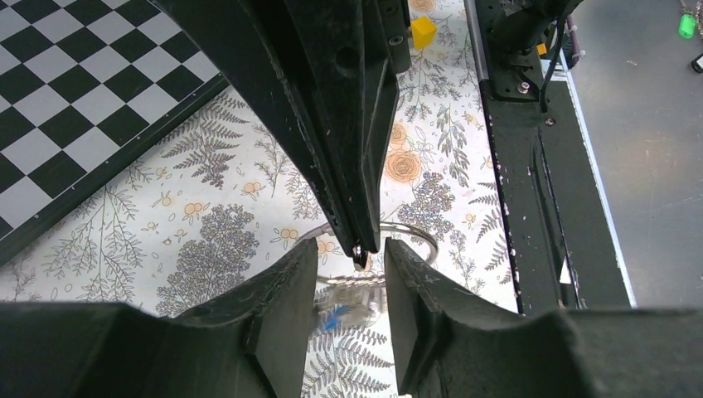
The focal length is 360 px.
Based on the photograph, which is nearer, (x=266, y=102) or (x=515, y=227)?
(x=266, y=102)

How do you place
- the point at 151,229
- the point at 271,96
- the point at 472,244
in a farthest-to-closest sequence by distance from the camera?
the point at 472,244, the point at 151,229, the point at 271,96

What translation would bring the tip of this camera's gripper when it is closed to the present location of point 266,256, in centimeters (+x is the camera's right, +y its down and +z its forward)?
(-8.0, 3.2, 19.0)

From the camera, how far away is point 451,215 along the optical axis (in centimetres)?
38.0

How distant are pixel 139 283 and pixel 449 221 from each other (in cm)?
30.4

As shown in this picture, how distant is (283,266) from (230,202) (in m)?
0.27

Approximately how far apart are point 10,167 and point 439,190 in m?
0.41

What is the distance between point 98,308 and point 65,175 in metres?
0.38

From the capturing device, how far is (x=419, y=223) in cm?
37.2

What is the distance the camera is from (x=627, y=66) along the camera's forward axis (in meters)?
0.49

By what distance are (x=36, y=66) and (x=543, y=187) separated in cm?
55.2

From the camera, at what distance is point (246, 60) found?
0.10 meters

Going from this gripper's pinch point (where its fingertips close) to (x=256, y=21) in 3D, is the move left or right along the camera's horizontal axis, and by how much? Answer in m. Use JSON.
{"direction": "left", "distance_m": 0.024}

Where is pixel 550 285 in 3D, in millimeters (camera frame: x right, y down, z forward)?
(203, 85, 364)

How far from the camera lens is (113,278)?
31.5 centimetres

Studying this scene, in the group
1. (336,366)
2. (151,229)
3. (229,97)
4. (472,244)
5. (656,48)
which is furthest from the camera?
(656,48)

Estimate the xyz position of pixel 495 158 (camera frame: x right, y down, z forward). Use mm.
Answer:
(165, -51, 414)

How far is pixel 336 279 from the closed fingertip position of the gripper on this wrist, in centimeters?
19.9

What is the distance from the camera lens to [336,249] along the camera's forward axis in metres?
0.35

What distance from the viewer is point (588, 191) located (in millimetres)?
409

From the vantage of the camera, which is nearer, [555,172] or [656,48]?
[555,172]

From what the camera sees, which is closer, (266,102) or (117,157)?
(266,102)

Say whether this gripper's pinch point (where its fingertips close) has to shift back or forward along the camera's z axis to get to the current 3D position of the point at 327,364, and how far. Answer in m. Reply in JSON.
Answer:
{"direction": "forward", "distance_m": 0.163}

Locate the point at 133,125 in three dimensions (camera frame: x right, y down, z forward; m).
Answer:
(-0.216, -0.076, 0.348)

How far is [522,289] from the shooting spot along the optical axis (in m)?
0.36

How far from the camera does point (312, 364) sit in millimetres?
311

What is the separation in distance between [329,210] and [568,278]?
0.34m
